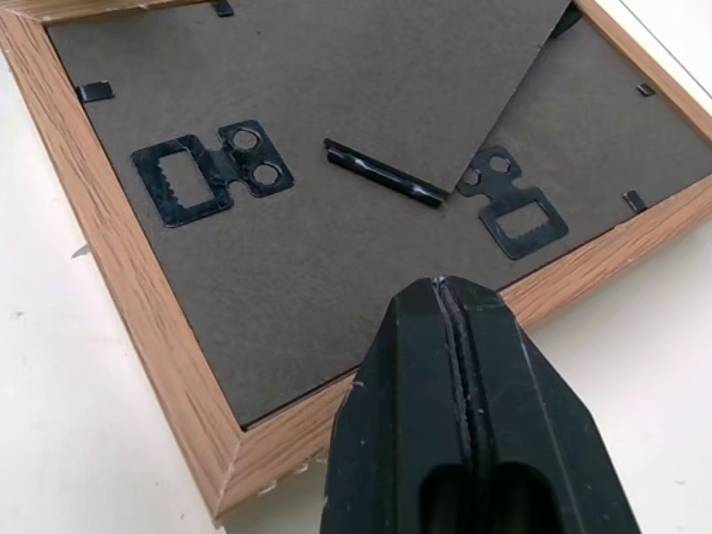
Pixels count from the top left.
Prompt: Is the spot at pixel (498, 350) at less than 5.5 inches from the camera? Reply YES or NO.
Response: YES

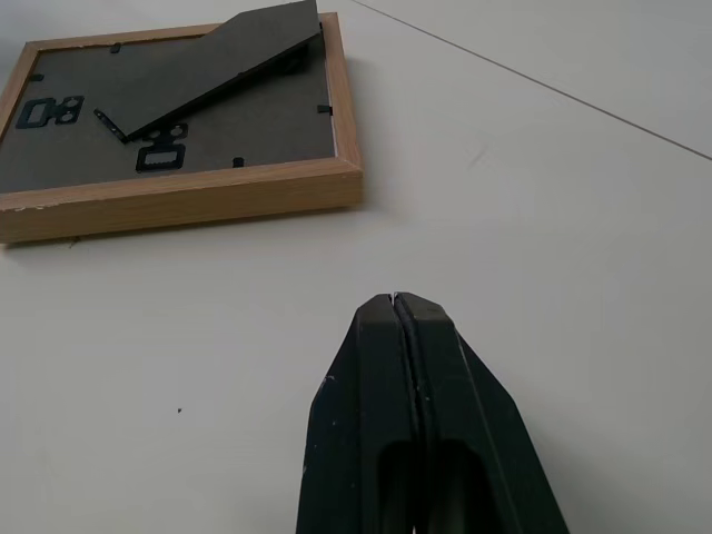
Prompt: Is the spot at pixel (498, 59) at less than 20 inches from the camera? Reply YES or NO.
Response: YES

